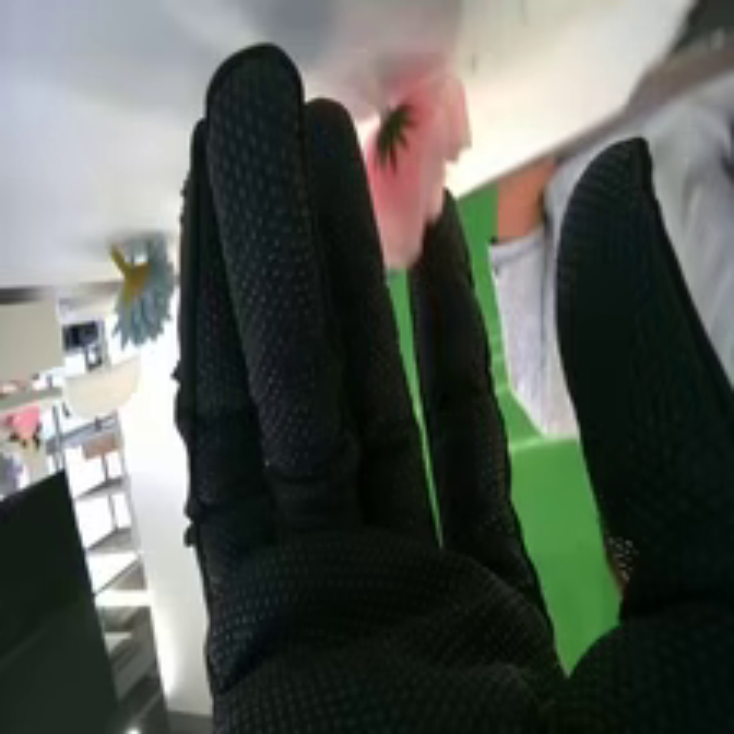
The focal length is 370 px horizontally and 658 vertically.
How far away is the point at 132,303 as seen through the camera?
174mm

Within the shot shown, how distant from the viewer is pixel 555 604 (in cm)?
119.3
